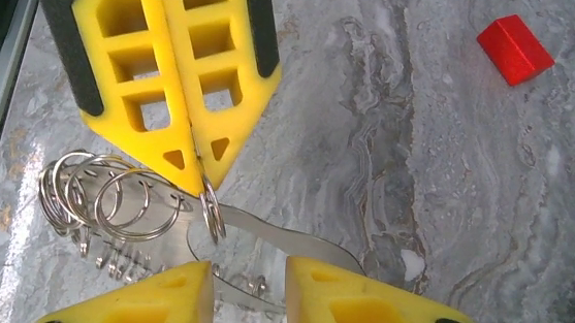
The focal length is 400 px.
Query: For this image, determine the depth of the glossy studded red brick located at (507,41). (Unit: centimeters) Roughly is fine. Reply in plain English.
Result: From the lens, the glossy studded red brick located at (507,41) is about 37 cm away.
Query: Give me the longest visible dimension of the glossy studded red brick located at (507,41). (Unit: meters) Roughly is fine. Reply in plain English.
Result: Taking its longest dimension, the glossy studded red brick located at (507,41) measures about 0.06 m.
